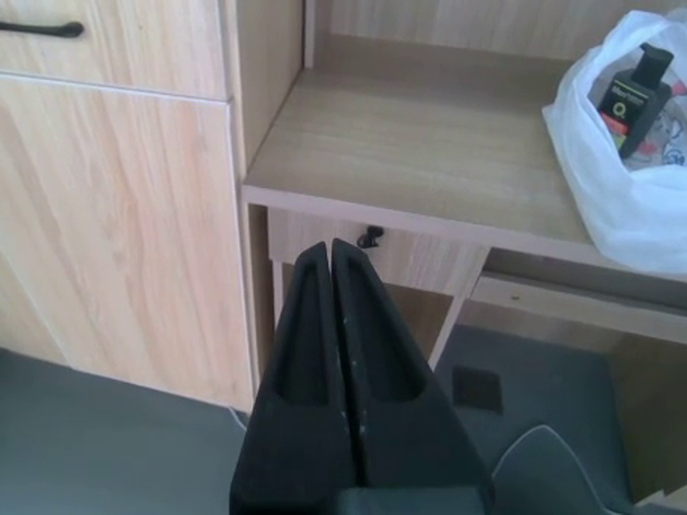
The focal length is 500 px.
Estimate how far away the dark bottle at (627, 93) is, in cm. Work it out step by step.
Real size ≈ 5.5 cm
Opposite edges: (612, 83), (657, 112)
Size in the image = sqrt((657 - 612)^2 + (112 - 83)^2) = 54 px
Distance = focal length * real size / size in the image = 500 * 5.5 / 54 = 50.9 cm
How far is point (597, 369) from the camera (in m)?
1.033
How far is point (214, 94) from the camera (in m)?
0.468
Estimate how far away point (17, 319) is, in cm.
87.0
